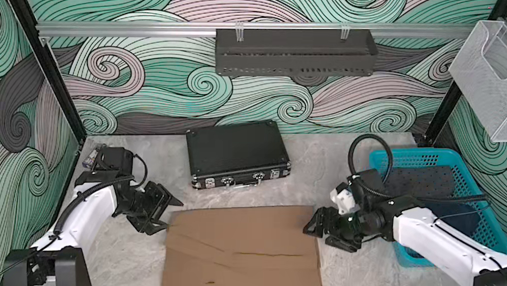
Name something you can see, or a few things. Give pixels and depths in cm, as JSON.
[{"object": "grey polka dot skirt", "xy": [427, 182], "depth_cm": 103.0}, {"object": "black hard case", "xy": [232, 155], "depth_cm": 109.0}, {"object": "aluminium back rail", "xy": [45, 30], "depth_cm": 96.7}]
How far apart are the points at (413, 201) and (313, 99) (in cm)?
60.5
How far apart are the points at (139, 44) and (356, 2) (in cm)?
59.0
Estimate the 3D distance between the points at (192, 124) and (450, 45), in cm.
80.1
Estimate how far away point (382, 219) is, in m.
0.650
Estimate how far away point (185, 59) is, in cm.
106.4
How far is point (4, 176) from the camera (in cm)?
88.5
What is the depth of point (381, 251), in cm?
97.2
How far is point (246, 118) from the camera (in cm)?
122.6
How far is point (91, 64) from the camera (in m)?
1.072
